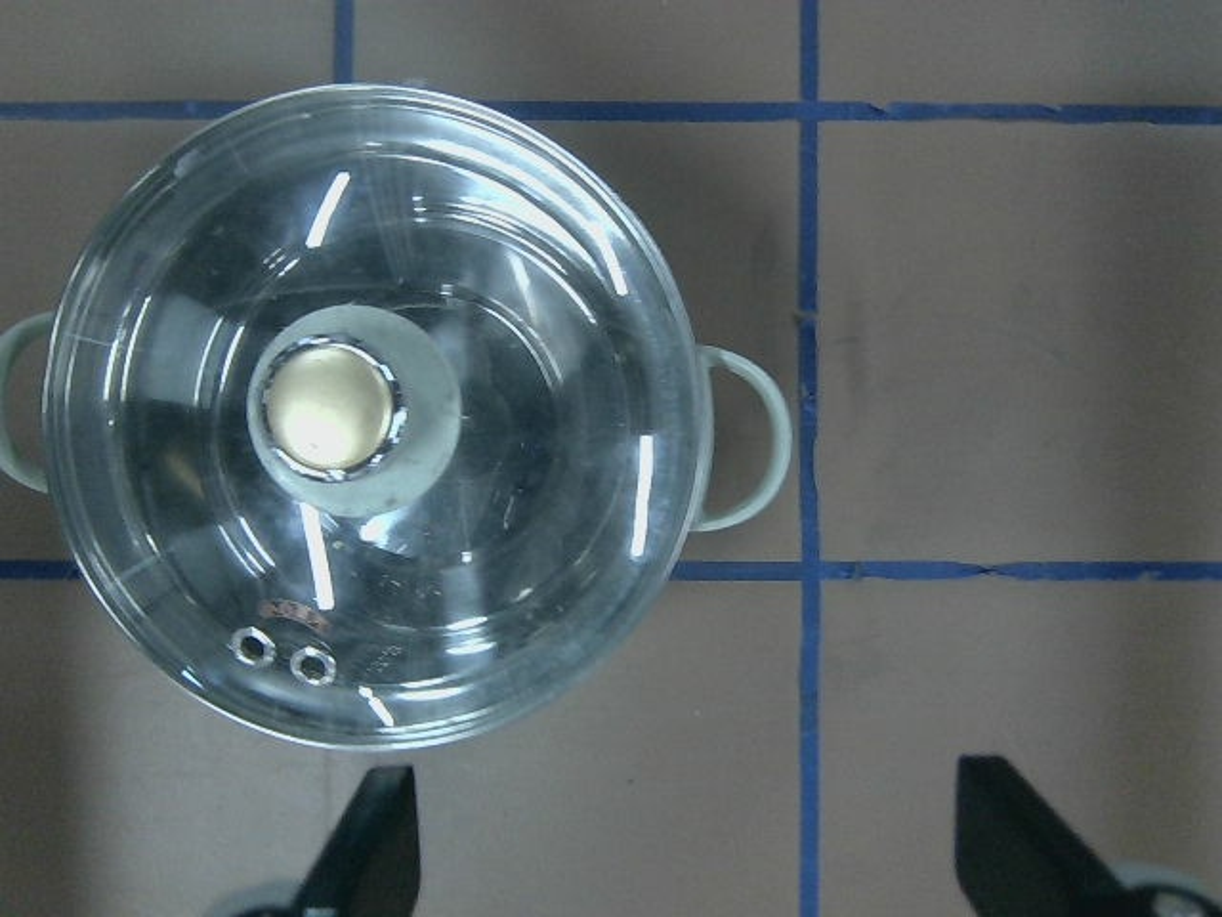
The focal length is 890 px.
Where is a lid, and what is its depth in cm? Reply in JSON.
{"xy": [379, 411], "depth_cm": 26.9}
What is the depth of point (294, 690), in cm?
33.4
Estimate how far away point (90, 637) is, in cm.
46.1
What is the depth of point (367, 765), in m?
0.463
